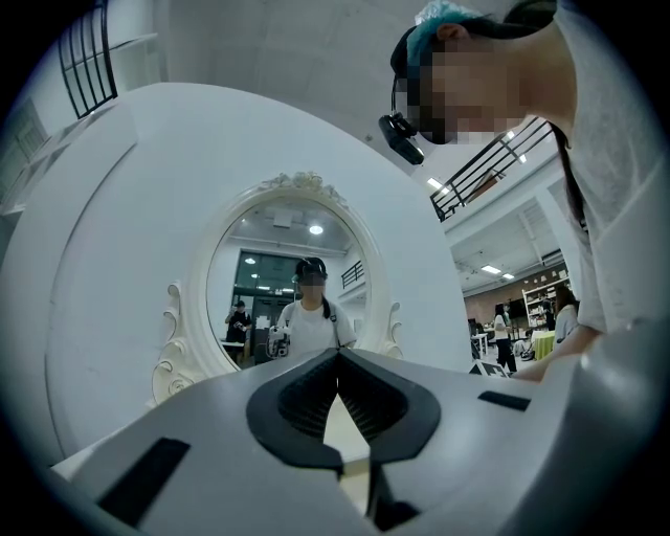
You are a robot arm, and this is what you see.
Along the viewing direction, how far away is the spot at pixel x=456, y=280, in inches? Approximately 30.5 in
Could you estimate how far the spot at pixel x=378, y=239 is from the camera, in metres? Approximately 0.572 m
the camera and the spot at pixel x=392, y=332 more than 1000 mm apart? No
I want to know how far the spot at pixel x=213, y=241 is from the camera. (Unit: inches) Approximately 13.7 in
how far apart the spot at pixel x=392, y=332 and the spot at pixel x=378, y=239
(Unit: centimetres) Approximately 33.0 cm
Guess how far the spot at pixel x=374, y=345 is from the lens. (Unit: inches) Approximately 15.3 in
